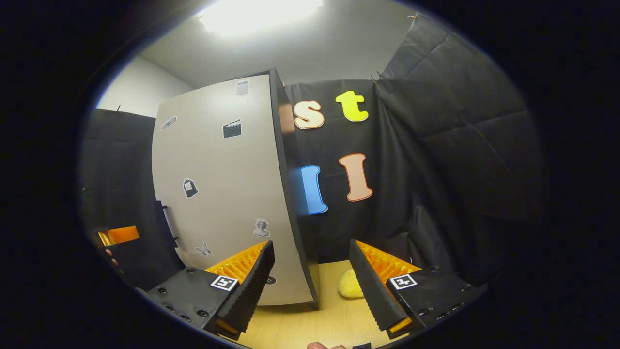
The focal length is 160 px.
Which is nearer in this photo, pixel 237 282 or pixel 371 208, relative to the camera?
pixel 237 282

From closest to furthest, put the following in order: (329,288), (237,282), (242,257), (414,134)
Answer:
(237,282), (242,257), (329,288), (414,134)

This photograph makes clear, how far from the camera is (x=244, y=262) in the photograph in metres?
0.095

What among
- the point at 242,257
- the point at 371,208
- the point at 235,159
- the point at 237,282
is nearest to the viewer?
the point at 237,282

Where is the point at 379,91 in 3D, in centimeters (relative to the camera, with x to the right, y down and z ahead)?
(41.0, -58.7, 72.7)

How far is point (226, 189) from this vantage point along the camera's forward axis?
0.279 m

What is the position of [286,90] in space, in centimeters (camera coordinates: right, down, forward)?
(-16.3, -64.4, 84.4)

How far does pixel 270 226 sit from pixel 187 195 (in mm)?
224

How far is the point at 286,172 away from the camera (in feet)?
0.878

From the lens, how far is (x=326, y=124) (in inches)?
30.97

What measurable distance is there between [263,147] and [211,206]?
0.604 ft

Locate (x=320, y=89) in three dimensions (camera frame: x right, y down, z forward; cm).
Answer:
(6.0, -61.8, 81.1)

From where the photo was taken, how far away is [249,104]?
273 millimetres

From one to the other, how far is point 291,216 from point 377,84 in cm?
96.5

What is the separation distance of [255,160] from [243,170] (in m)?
0.032

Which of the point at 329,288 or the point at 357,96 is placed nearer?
the point at 329,288

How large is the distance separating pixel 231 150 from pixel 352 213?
665mm

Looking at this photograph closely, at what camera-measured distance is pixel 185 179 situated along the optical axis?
279 mm

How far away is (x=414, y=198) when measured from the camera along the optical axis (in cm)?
64.4

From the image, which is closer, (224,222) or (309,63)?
(224,222)

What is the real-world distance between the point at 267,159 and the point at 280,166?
0.098 ft

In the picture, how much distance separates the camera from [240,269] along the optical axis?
0.272 ft

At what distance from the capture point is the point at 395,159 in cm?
70.2
